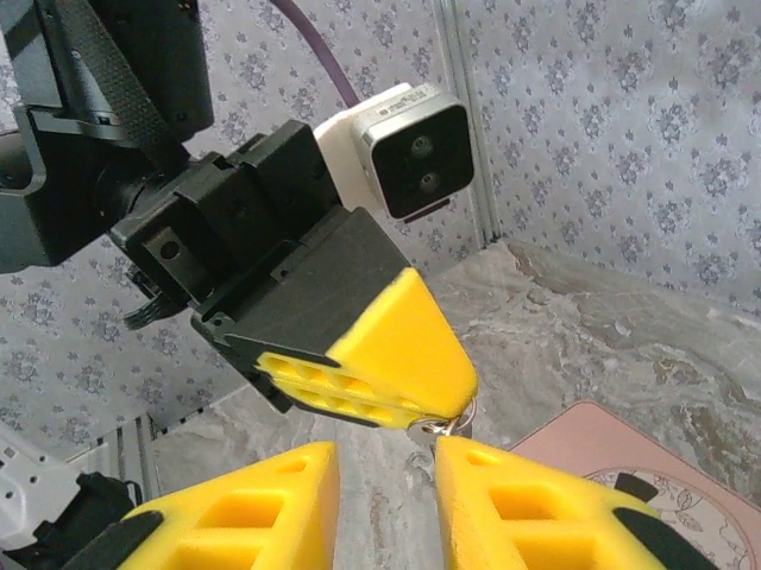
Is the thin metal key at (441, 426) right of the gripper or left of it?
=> Confirmed: right.
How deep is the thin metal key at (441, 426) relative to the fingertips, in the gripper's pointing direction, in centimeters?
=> 3.1 centimeters in the pointing direction.
